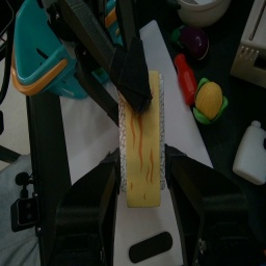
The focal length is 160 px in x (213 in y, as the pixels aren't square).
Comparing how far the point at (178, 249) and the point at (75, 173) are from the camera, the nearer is the point at (178, 249).
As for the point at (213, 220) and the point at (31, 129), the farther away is the point at (31, 129).
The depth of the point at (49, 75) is twenty-seven centimetres.
